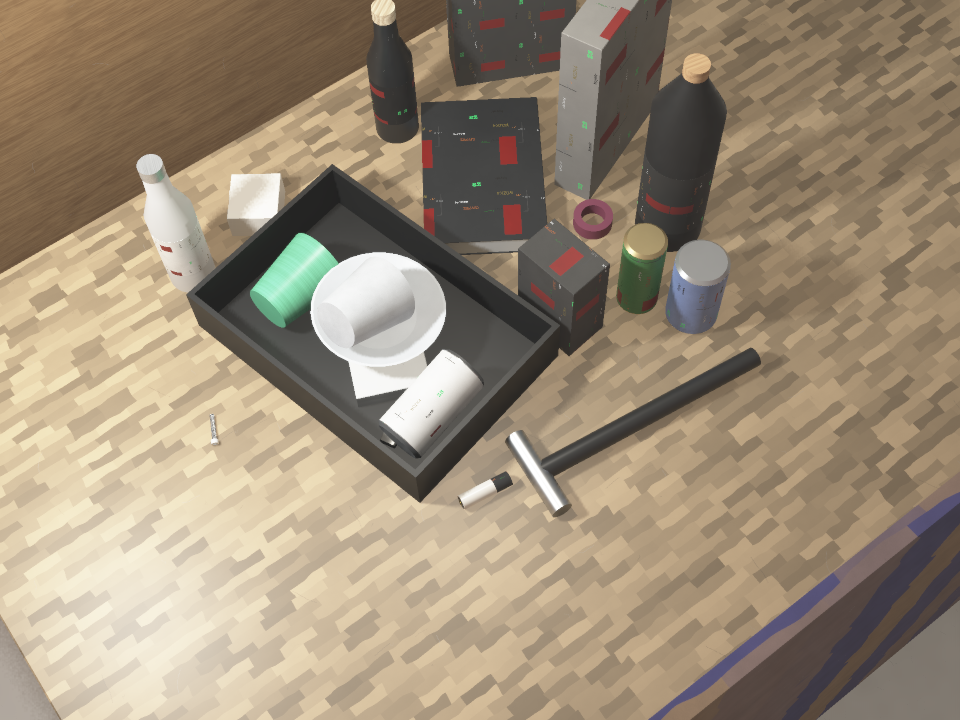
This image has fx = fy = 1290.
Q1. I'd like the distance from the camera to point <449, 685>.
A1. 142 cm

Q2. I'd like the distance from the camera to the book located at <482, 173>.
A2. 172 cm

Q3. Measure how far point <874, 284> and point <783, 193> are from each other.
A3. 18 cm

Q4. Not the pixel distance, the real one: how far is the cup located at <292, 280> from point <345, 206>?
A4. 19 cm

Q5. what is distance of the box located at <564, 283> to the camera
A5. 150 cm

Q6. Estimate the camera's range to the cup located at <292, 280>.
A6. 159 cm

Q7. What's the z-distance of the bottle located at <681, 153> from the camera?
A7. 151 cm

